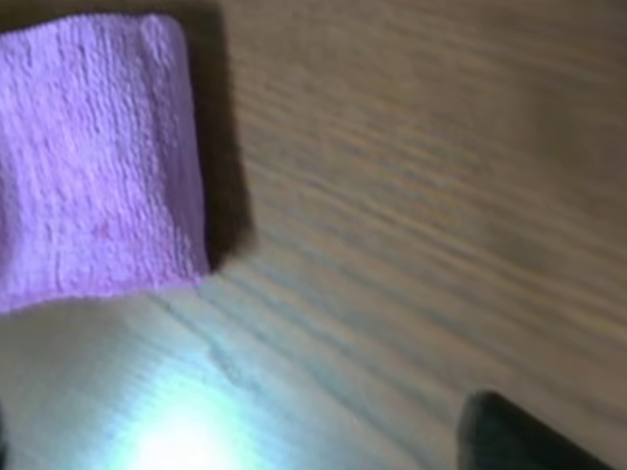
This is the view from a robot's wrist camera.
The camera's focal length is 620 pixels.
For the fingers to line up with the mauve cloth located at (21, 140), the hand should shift 3 in left.
